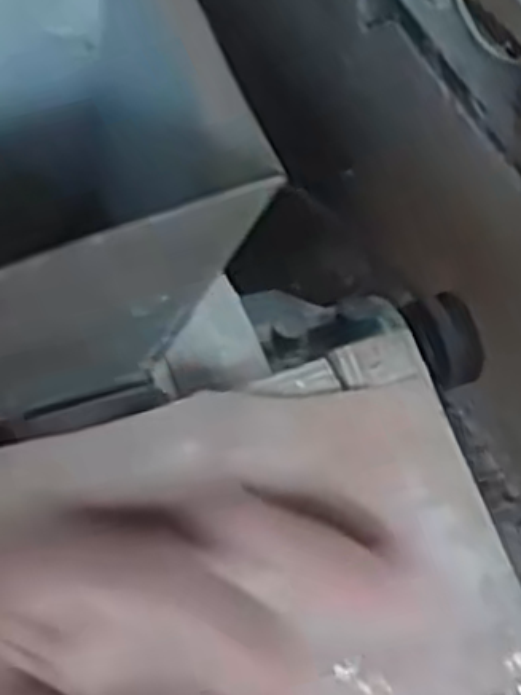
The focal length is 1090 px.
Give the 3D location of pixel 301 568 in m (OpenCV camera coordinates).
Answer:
(0.023, 0.122, 0.604)

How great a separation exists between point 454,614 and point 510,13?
100.0cm

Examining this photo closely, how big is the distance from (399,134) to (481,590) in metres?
1.260

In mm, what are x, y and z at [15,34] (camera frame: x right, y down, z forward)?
(-148, -188, 655)

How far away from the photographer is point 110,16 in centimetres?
65.3

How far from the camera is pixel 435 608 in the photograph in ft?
2.010

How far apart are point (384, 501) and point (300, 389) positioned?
0.082 metres

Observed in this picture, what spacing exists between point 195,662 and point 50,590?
0.135 feet

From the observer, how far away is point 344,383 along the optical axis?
0.661m

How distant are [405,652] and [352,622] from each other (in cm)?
3.3

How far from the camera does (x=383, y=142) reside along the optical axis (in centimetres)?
181.7

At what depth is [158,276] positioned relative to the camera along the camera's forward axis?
0.508 metres

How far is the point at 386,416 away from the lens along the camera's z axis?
25.68 inches

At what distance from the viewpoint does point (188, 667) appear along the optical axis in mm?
273

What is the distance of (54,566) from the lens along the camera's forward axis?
278mm

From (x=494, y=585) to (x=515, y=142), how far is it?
3.112ft

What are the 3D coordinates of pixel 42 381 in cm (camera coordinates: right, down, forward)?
(-12.0, 1.9, 59.8)

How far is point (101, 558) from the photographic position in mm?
277
